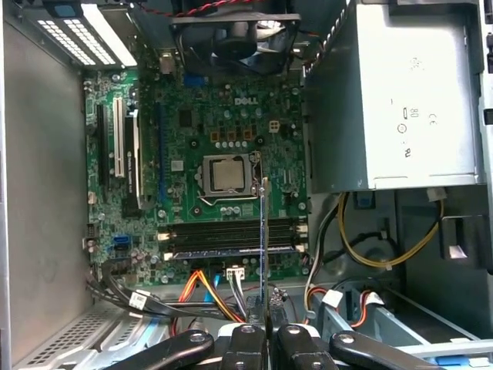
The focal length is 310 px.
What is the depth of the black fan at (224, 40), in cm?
24.5
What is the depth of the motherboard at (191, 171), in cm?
34.6
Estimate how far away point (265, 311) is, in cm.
14.0
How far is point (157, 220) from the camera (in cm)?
33.7
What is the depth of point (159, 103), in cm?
33.9
